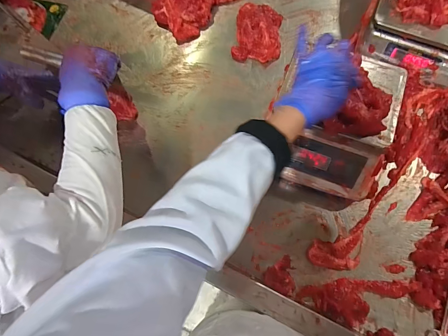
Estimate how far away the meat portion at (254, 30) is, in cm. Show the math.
Endpoints: (263, 4), (263, 65)
Physical size ≈ 14.7 cm
Apparent size = 65 - 4 = 61 px
Focal length ≈ 300 px
Depth = focal length · physical size / apparent size = 300 · 14.7 / 61 = 72.3 cm
